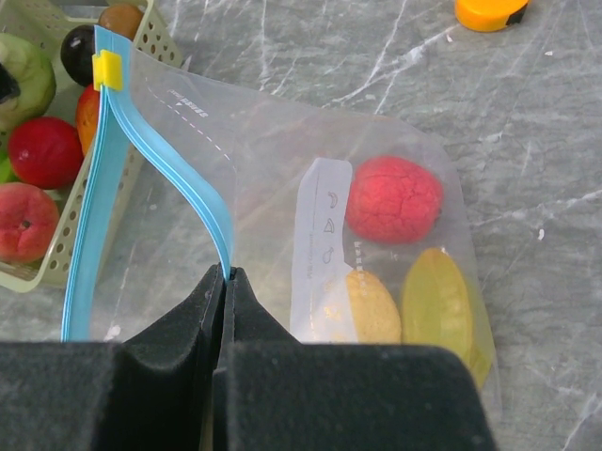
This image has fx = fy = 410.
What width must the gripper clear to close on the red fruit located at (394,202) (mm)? About 64 millimetres, judging by the image.
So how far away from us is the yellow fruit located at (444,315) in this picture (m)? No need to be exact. That's 0.26 metres.
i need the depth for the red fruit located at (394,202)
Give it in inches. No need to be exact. I'd estimate 11 inches.
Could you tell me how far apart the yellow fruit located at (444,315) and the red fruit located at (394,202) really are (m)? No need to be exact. Looks like 0.08 metres.
